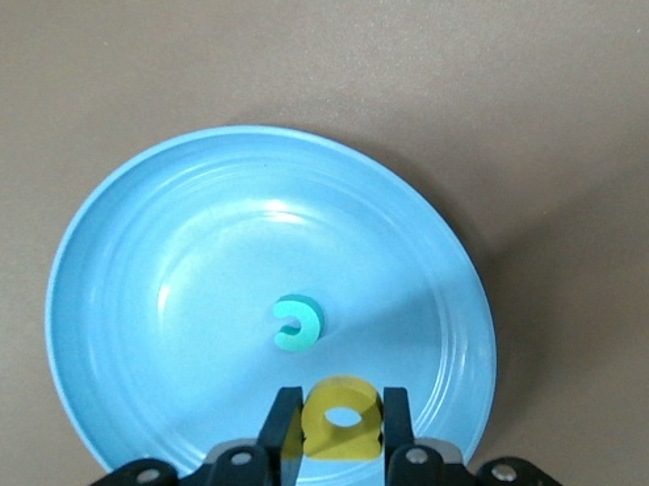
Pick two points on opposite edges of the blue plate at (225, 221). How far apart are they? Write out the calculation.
Real span ≈ 18.7 cm
Edge pixels: (46, 308), (479, 286)
Span in pixels = √((479 − 46)² + (308 − 286)²) = 434 px
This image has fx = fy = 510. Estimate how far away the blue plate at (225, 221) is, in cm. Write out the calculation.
Distance from the camera = focal length × real span / span in pixels = 510 × 18.7 / 434 = 22.0 cm
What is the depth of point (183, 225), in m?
0.225
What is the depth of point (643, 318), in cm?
21.9
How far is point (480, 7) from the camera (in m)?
0.199
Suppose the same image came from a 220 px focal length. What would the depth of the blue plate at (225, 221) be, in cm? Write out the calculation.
Distance from the camera = focal length × real span / span in pixels = 220 × 18.7 / 434 = 9.5 cm
